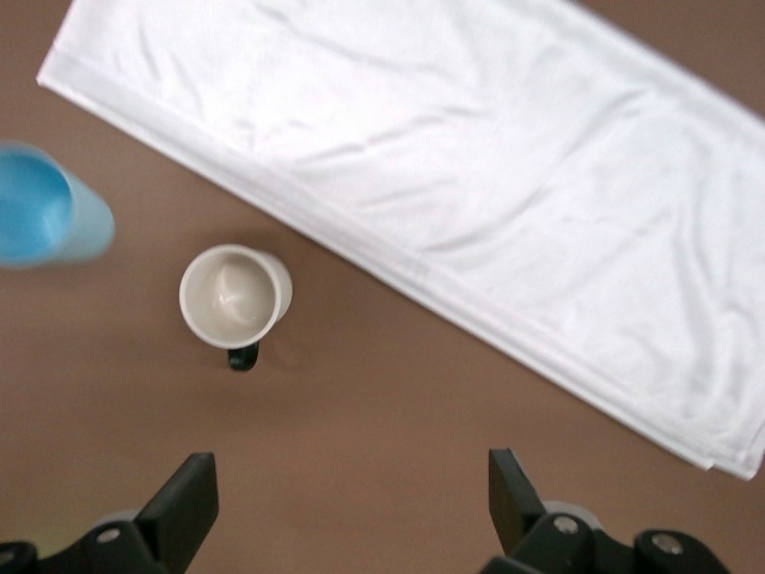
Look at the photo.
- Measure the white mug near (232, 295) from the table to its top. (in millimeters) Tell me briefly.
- It's 77 mm tall.
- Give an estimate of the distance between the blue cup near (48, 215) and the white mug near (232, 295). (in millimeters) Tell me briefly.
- I'd say 203 mm.
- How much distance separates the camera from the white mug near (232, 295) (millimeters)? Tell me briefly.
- 508 mm.
